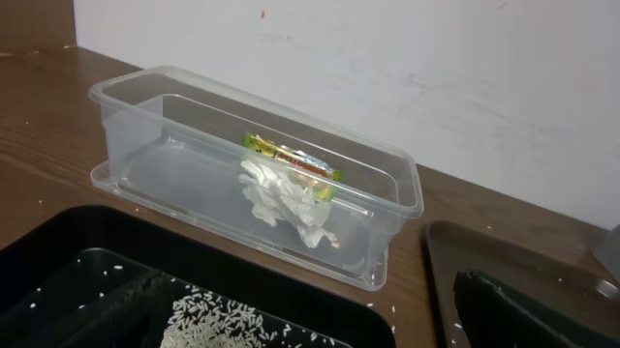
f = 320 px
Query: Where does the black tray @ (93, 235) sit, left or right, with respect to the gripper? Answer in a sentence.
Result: The black tray @ (93, 235) is positioned to the gripper's left.
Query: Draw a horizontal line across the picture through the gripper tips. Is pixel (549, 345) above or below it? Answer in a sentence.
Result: In the picture, pixel (549, 345) is below the gripper tips.
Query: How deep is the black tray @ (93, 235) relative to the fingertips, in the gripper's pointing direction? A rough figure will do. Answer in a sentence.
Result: The forward distance from the fingertips along the gripper's pointing direction to the black tray @ (93, 235) is 0.14 metres.
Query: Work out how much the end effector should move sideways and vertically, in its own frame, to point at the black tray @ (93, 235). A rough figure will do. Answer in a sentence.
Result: The alignment correction needed for the black tray @ (93, 235) in the gripper's own frame is 0.18 metres left and 0.09 metres down.
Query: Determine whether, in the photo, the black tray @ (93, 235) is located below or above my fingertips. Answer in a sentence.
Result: The black tray @ (93, 235) appears above the fingertips in the photo.
